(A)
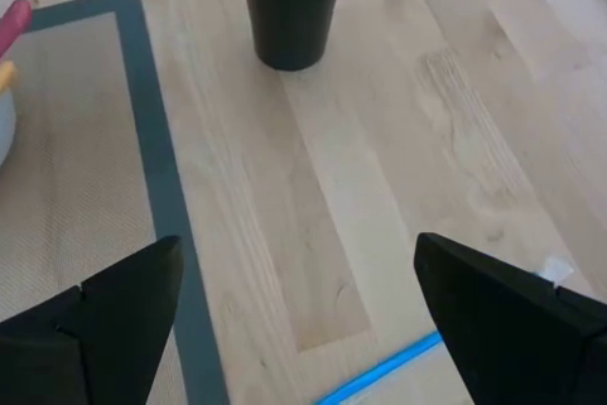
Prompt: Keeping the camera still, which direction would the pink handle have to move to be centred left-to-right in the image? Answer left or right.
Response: Right.

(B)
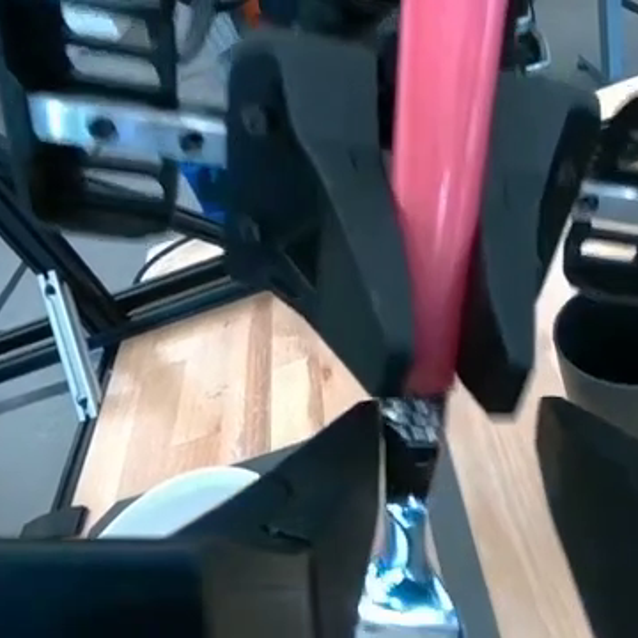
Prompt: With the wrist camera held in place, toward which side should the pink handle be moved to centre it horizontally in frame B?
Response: Left.

